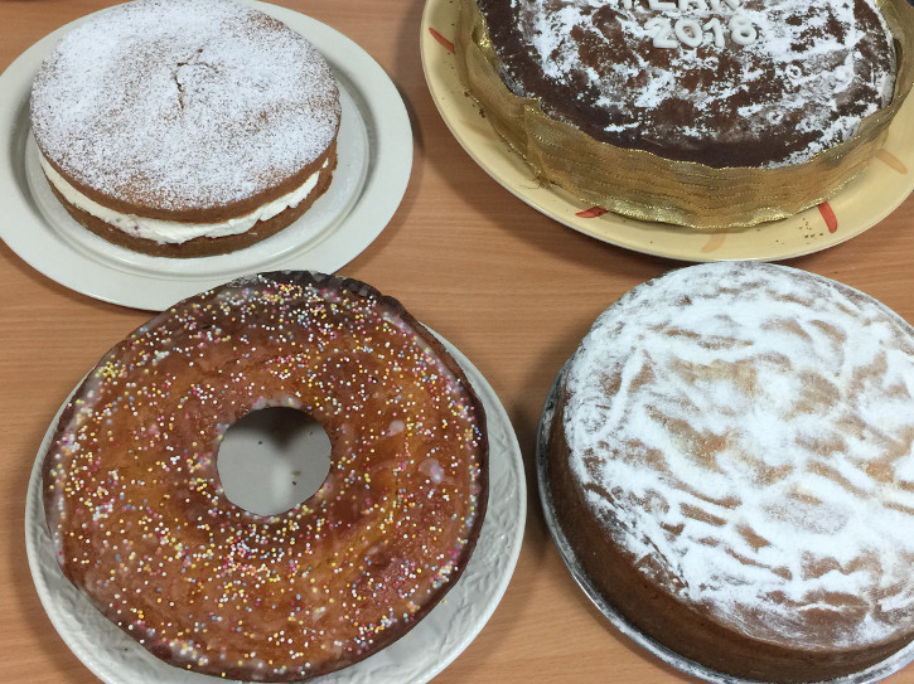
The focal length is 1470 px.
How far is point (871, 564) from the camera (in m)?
0.787
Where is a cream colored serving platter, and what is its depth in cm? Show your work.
Position in the image: (673, 237)
Endpoints: (435, 101), (893, 210)
Size in the image = √((893 − 435)² + (210 − 101)²) = 471 px
Actual size ≈ 30.9 cm
Distance from the camera = focal length × actual size ÷ size in the image = 1470 × 30.9 ÷ 471 = 96.4 cm
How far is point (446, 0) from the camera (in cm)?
105.2
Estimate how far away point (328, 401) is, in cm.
82.2
